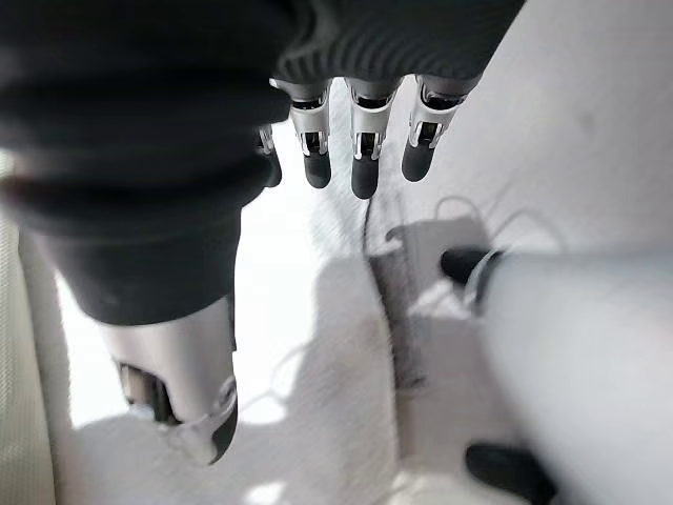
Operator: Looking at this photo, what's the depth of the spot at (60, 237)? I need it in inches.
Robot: Approximately 2.9 in
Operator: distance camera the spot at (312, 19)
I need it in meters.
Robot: Approximately 0.075 m
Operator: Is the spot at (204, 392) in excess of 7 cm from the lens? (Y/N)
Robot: Y
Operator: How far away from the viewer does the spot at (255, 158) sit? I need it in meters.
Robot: Approximately 0.088 m
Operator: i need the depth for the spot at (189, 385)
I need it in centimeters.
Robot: Approximately 15.7 cm
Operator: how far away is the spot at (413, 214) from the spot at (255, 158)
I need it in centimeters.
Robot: Approximately 52.5 cm
